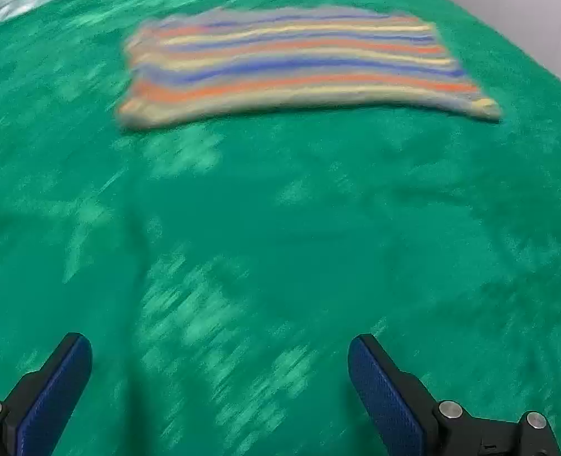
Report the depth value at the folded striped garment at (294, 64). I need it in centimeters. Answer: 31.6 centimeters
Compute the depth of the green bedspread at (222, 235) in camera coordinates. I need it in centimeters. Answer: 18.4 centimeters
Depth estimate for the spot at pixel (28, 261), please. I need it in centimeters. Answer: 16.6 centimeters
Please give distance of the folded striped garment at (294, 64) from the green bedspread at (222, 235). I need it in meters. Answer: 0.217 meters
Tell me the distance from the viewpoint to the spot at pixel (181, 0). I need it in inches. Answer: 19.4 inches
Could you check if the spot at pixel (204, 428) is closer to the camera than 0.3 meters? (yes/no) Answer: yes
